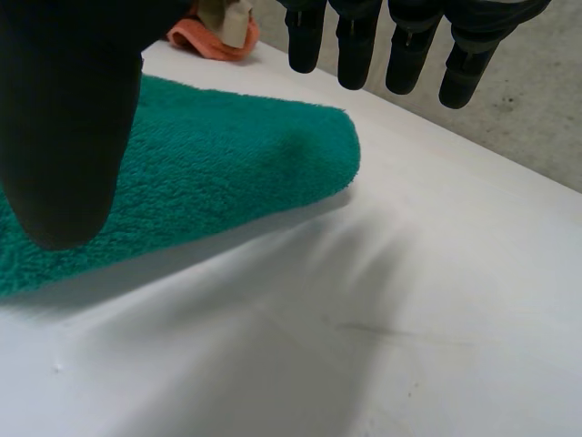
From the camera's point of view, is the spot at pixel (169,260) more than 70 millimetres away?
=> yep
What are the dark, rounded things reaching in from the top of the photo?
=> They are the black fingers of a robot hand.
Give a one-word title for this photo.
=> Reaching
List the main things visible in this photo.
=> Robot fingers, towel, white table, orange and beige cloths
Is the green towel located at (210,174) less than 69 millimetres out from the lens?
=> nope
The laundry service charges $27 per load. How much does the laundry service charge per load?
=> The laundry service charges $27 per load.
